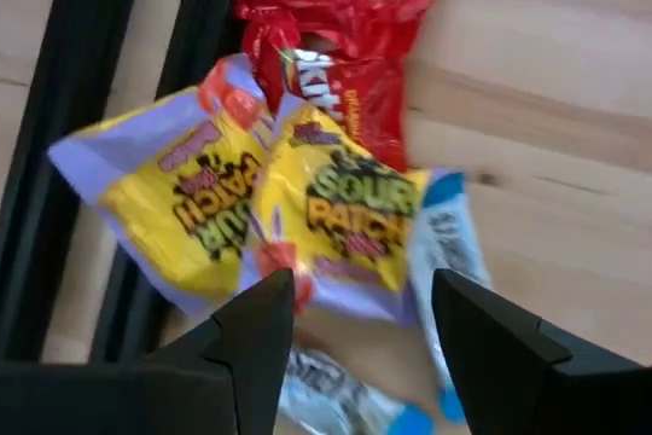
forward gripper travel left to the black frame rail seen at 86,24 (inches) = 3.3
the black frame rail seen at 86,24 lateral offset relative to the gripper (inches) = left by 4.5
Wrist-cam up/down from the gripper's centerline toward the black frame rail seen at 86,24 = up
